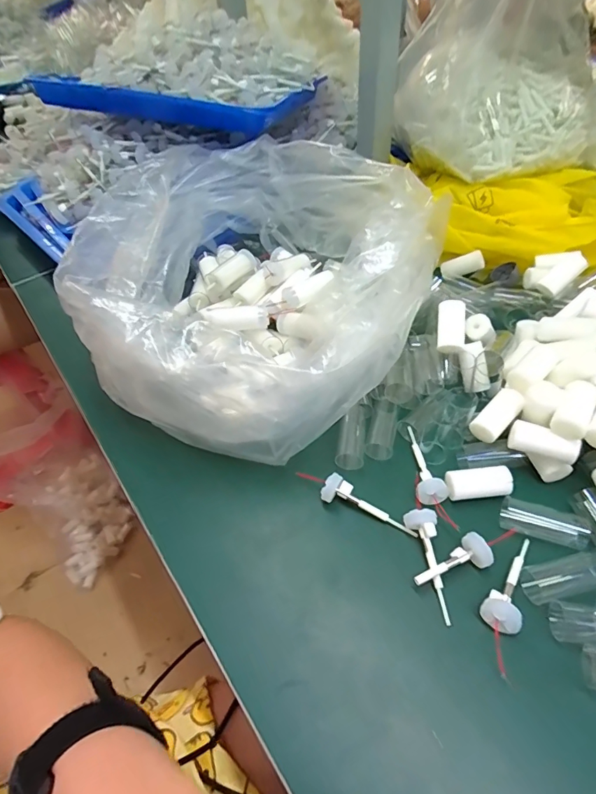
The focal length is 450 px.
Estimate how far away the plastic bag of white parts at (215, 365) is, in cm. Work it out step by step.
Edges: (53, 281), (431, 281)
Real size ≈ 33.8 cm
Size in pixels = 431 − 53 = 378 px
Distance from the camera = focal length × real size ÷ size in pixels = 450 × 33.8 ÷ 378 = 40.2 cm
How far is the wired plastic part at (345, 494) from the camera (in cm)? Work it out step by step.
Edges: (296, 473), (417, 537)
Real size ≈ 9.5 cm
Size in pixels = √((417 − 296)² + (537 − 473)²) = 137 px
Distance from the camera = focal length × real size ÷ size in pixels = 450 × 9.5 ÷ 137 = 31.2 cm
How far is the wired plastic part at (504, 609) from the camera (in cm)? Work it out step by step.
Edges: (518, 553), (506, 680)
Real size ≈ 7.5 cm
Size in pixels = √((518 − 506)² + (680 − 553)²) = 128 px
Distance from the camera = focal length × real size ÷ size in pixels = 450 × 7.5 ÷ 128 = 26.4 cm
